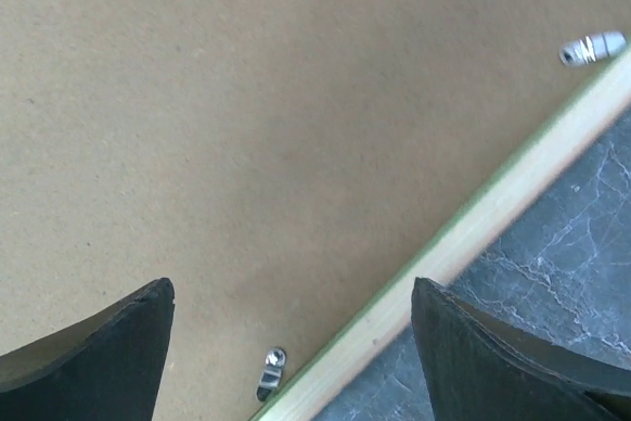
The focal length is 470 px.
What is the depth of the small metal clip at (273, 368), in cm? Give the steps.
Physical size ≈ 2.5 cm
Endpoints: (264, 401), (279, 348)
Size in the image = sqrt((279 - 264)^2 + (401 - 348)^2) = 55 px
Depth = focal length * physical size / size in the image = 470 * 2.5 / 55 = 21.4 cm
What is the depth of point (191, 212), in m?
0.20
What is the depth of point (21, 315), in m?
0.21
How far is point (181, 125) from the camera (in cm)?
19.4
